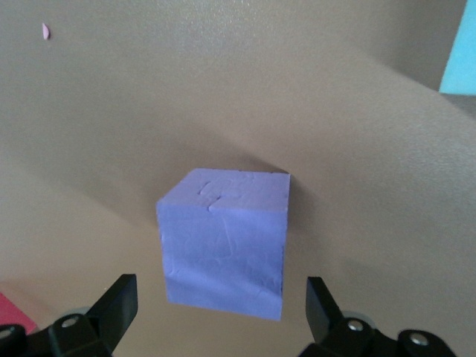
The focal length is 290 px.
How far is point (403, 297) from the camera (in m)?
0.192
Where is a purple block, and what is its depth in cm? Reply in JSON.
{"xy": [224, 217], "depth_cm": 13.2}
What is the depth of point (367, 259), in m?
0.188
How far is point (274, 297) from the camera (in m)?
0.140
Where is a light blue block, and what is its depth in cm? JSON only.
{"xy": [458, 81], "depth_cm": 13.4}
